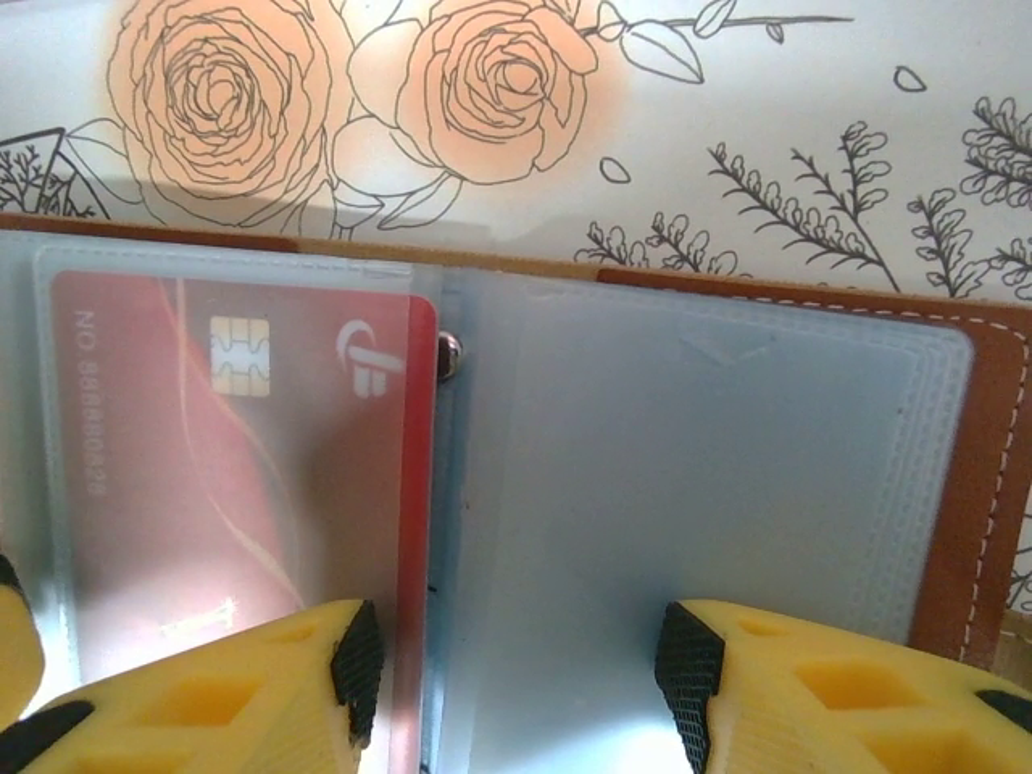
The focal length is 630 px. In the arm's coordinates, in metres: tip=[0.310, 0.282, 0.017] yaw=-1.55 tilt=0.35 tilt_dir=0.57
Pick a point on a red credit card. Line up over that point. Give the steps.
Red credit card: pixel (245, 423)
Spot straight below the gripper: (528, 626)
Offset right in the image ≈ -0.039 m
Offset up in the image ≈ 0.031 m
Image right, in the arm's axes = (cos(yaw), sin(yaw)) = (cos(-1.55), sin(-1.55)) = (0.021, -1.000)
Image up, in the arm's axes = (-sin(yaw), cos(yaw)) = (1.000, 0.021)
Move = offset right * image right + offset up * image up = -0.039 * (0.021, -1.000) + 0.031 * (1.000, 0.021) = (0.030, 0.040) m
Target = tip + move = (0.310, 0.282) + (0.030, 0.040) = (0.340, 0.322) m
Distance to move = sqrt(0.030^2 + 0.040^2) = 0.050 m
Lined up before the move (within 0.02 m)? 0.050 >= 0.02, so no
